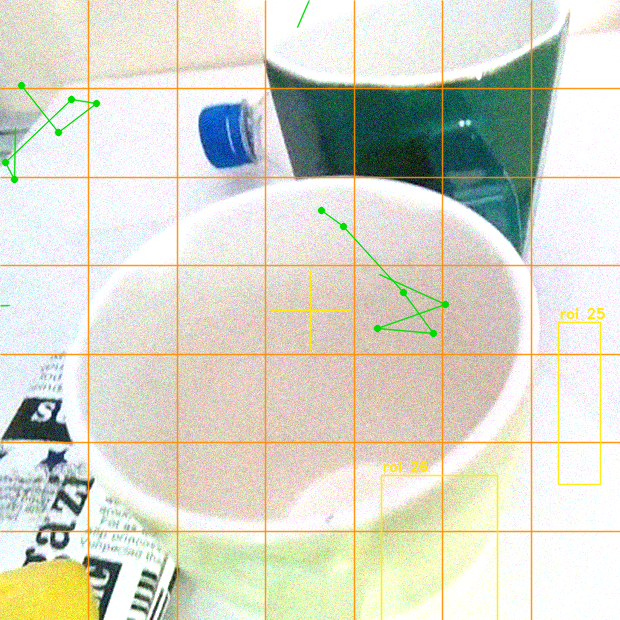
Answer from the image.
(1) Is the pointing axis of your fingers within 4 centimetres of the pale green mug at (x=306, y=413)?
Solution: yes
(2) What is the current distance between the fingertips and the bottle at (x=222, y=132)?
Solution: 25.7 centimetres
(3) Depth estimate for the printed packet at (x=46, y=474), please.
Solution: 16.6 centimetres
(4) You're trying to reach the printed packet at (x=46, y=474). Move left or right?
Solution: left
